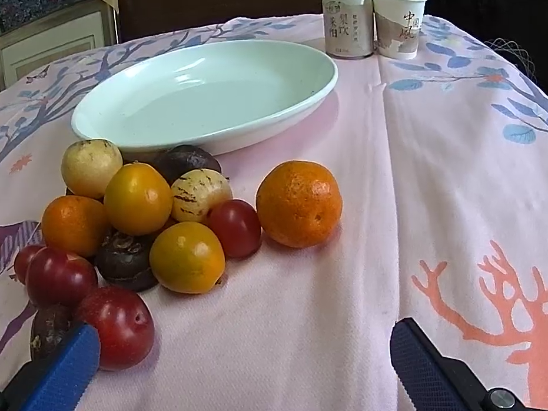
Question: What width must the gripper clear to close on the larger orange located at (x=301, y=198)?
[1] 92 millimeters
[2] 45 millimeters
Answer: 2

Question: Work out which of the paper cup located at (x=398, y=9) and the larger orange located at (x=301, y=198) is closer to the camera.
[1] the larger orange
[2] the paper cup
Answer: 1

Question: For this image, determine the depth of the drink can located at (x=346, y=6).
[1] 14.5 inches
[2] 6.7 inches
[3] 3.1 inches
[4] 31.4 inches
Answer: 1

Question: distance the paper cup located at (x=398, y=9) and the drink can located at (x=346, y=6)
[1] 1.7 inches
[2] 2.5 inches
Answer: 2

